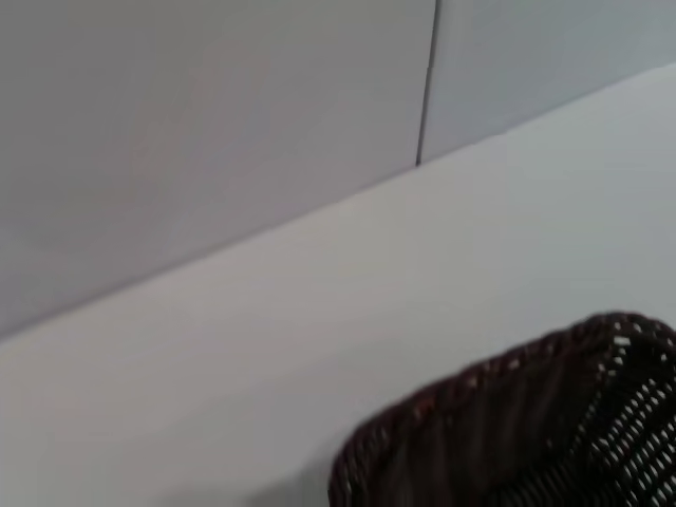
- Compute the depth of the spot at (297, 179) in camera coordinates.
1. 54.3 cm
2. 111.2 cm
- 1.
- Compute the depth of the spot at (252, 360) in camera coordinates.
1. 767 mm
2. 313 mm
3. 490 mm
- 3.
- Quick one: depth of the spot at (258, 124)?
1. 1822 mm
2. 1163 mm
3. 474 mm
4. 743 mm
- 3.
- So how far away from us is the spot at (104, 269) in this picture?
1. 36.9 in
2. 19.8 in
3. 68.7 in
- 2.
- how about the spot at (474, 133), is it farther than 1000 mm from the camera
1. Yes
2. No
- 2.
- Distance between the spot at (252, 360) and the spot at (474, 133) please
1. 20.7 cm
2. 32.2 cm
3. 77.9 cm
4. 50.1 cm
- 2.
